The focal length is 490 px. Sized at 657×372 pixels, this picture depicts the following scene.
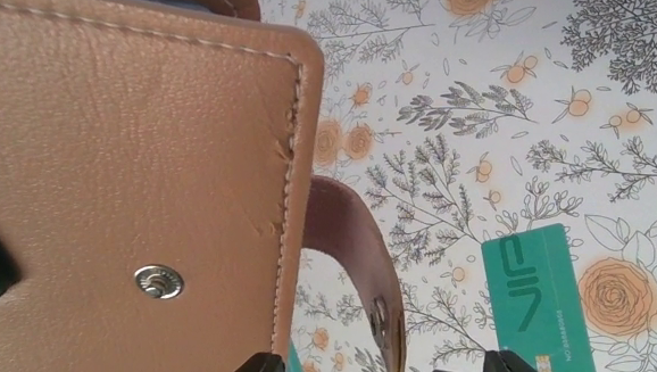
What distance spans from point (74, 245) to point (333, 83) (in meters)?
0.352

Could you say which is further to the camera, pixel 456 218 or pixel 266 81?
pixel 456 218

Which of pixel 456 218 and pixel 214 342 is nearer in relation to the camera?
pixel 214 342

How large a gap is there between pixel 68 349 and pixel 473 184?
0.250 m

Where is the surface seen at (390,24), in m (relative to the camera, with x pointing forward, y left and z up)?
(0.381, -0.049, 0.126)

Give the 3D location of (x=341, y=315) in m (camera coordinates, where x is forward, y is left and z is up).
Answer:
(0.383, -0.011, -0.102)

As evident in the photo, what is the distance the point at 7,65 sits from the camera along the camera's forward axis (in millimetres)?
71

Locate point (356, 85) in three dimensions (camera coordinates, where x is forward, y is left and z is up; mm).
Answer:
(402, -24, 81)

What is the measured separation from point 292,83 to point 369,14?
35.6 centimetres

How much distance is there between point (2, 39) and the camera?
69 millimetres

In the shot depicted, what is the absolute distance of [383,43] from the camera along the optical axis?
0.385 m

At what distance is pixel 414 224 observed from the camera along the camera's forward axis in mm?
338

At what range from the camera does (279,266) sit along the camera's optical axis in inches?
3.65

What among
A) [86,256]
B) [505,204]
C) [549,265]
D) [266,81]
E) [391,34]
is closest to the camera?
[266,81]

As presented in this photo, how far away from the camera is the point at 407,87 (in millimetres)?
359

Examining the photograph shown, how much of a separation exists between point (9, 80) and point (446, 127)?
0.936ft

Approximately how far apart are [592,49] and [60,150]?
26.8 cm

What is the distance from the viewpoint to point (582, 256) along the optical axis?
24.7cm

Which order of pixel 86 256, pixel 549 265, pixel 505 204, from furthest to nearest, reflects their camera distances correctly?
pixel 505 204 → pixel 549 265 → pixel 86 256

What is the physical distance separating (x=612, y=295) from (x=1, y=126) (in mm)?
257

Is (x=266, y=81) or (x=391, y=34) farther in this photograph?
(x=391, y=34)

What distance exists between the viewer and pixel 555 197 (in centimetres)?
26.3

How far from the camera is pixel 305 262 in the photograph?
42.5 cm
